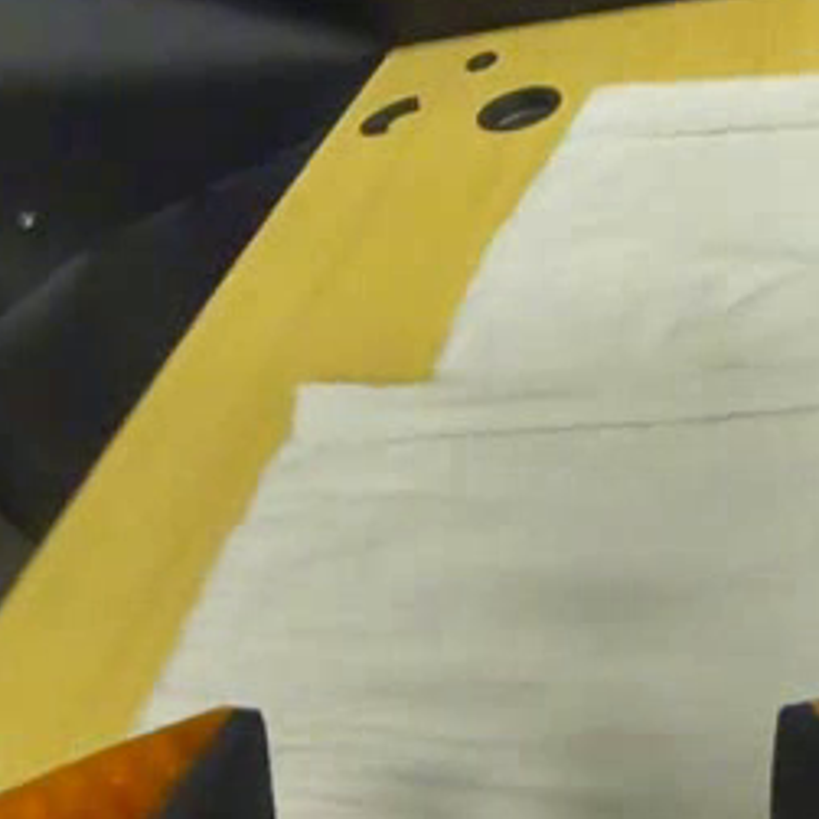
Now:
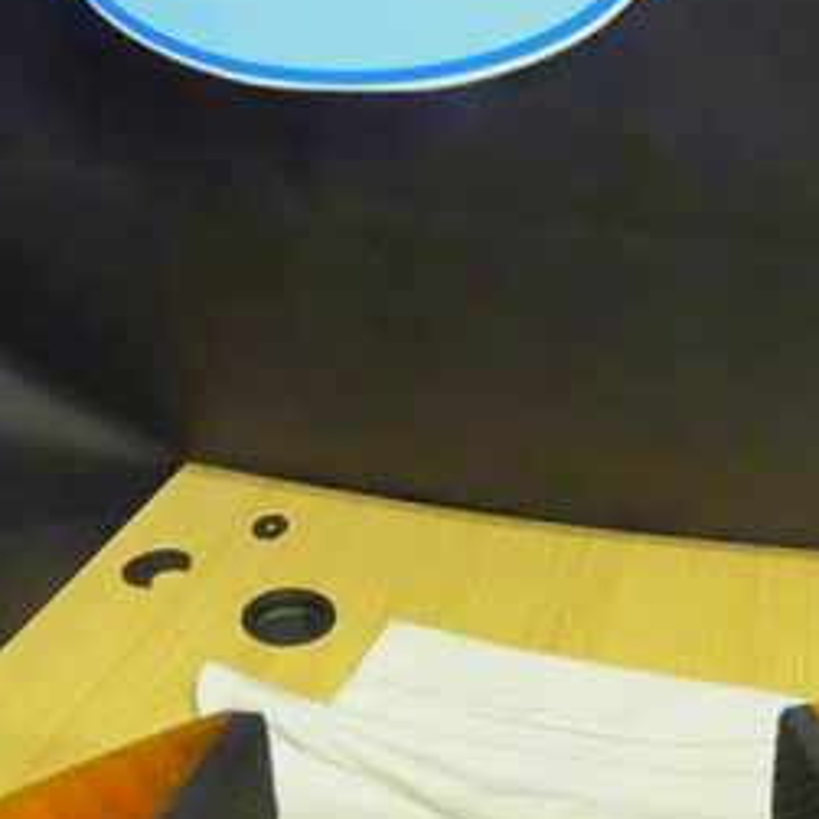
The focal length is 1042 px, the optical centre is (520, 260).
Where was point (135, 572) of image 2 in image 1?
[372, 126]
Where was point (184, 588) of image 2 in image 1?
[418, 124]
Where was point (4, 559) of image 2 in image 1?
[253, 190]
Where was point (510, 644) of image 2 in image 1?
[724, 79]
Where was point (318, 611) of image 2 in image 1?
[543, 98]
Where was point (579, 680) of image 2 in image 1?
[792, 87]
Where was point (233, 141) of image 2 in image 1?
out of view
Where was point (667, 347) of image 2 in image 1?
out of view
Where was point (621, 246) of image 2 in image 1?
out of view
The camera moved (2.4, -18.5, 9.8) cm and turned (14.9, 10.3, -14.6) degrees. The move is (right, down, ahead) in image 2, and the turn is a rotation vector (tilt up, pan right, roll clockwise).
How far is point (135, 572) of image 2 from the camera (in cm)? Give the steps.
In image 1: (372, 126)
Lens distortion: too large to triangulate
Depth by eye: about 59.6 cm
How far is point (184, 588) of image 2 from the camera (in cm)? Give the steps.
In image 1: (418, 124)
Lens distortion: too large to triangulate
Depth by eye: about 58.6 cm
